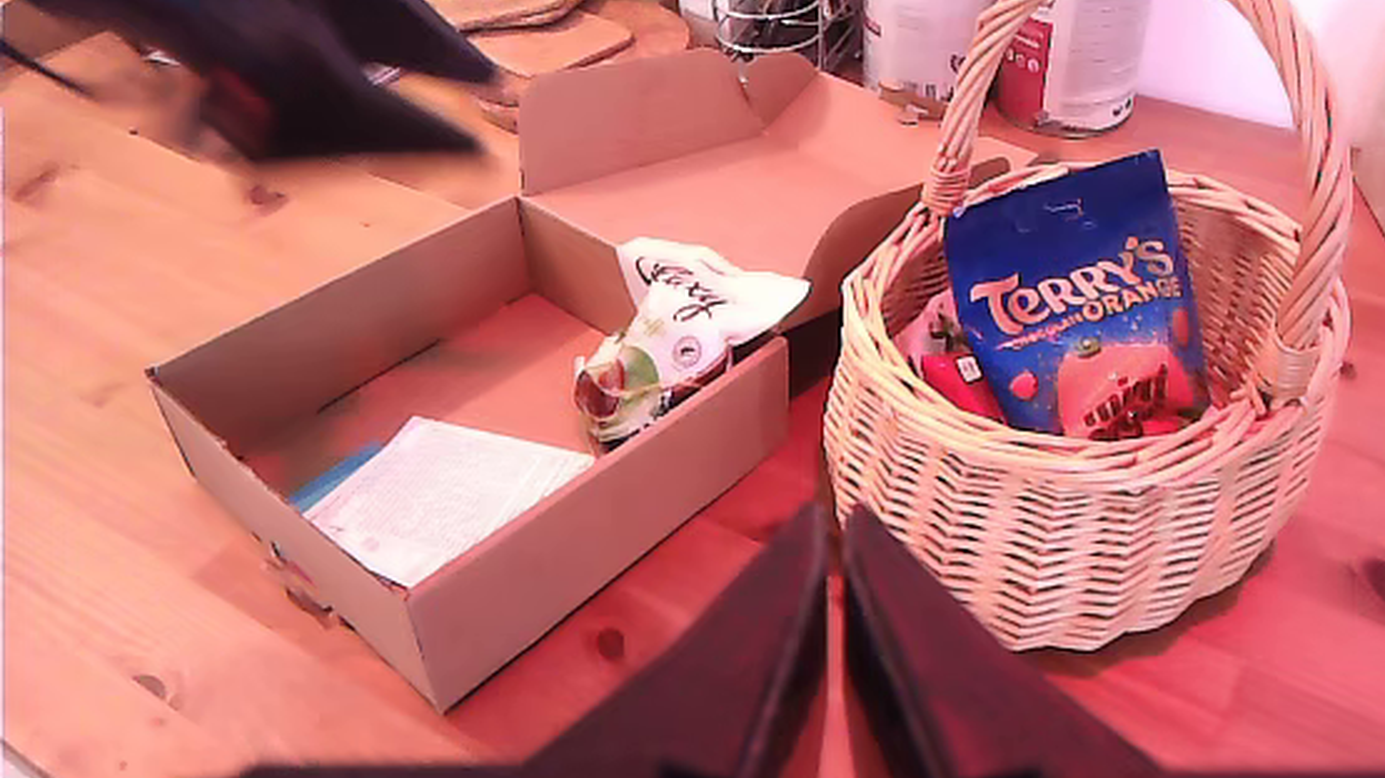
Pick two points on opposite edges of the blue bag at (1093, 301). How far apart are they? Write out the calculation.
Physical size: about 9.7 cm
Opposite edges: (958, 329), (1191, 282)
Size in pixels = sqrt((1191 - 958)^2 + (329 - 282)^2) = 238 px
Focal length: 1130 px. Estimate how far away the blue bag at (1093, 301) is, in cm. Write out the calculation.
Depth = focal length * physical size / size in pixels = 1130 * 9.7 / 238 = 46.1 cm
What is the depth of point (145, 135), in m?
0.81
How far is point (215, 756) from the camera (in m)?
0.43
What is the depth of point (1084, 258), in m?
0.45
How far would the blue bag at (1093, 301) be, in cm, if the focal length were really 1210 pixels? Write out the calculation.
Depth = focal length * physical size / size in pixels = 1210 * 9.7 / 238 = 49.3 cm
